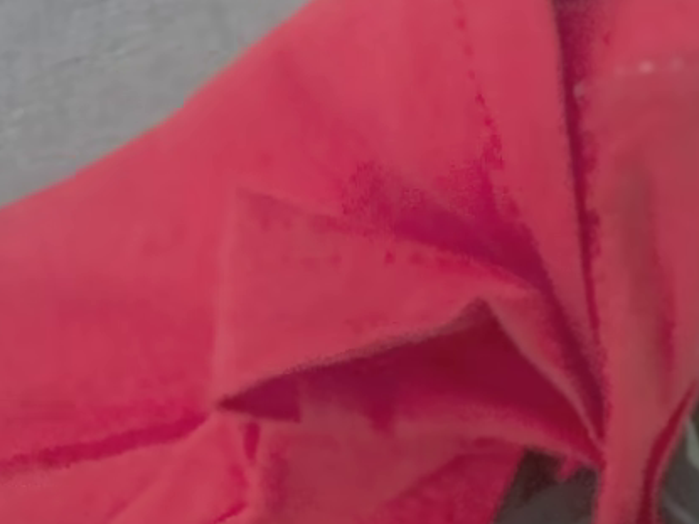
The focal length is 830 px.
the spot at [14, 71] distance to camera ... 23.1cm.
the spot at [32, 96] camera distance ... 22.6cm.
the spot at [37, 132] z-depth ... 22.2cm.
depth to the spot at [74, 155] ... 21.6cm.
